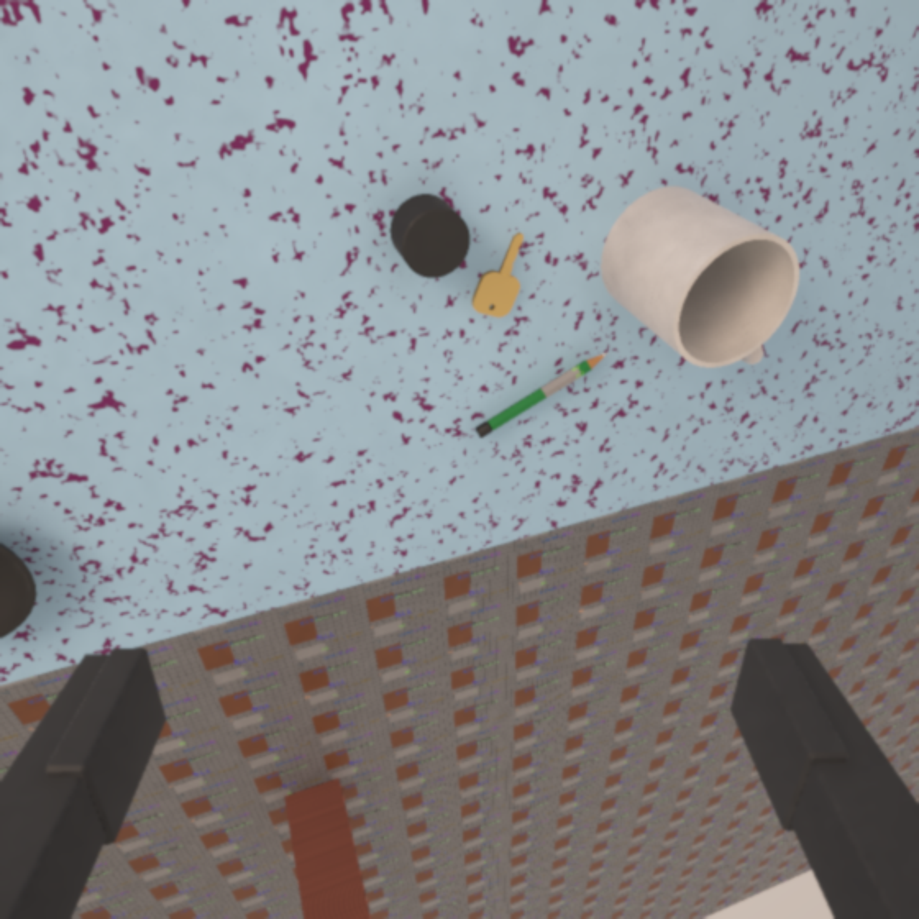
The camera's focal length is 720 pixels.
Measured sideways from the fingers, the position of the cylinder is 0.7cm left.
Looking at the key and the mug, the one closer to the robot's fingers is the key.
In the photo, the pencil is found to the right of the gripper.
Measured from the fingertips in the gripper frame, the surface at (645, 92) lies 10.8cm right, 6.8cm up and 34.7cm forward.
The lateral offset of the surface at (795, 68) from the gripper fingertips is 19.8cm right.
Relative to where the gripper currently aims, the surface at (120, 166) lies 14.5cm left and 4.2cm up.
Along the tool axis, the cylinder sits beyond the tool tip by 29.1cm.
